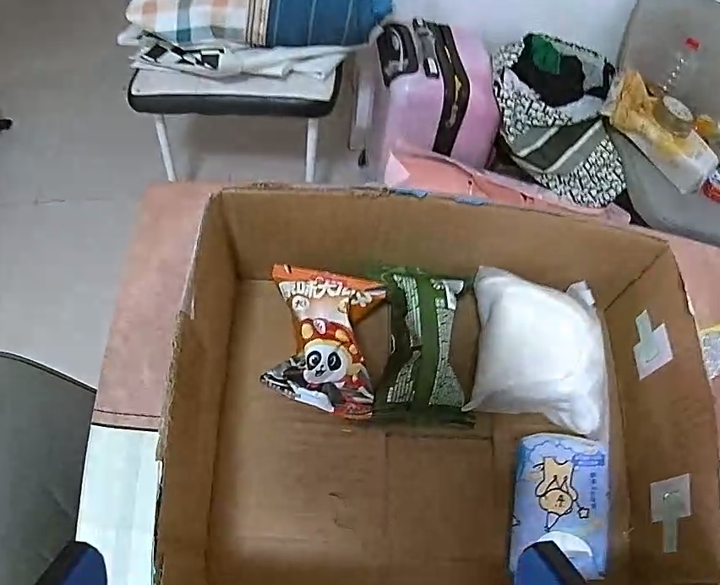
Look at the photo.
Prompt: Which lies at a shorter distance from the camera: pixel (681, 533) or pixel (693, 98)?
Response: Pixel (681, 533).

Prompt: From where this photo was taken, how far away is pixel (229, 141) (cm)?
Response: 146 cm.

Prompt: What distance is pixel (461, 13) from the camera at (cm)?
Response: 104 cm.

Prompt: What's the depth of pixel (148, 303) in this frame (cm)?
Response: 40 cm.

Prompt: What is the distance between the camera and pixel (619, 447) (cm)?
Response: 37 cm.

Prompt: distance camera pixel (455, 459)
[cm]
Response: 36 cm.

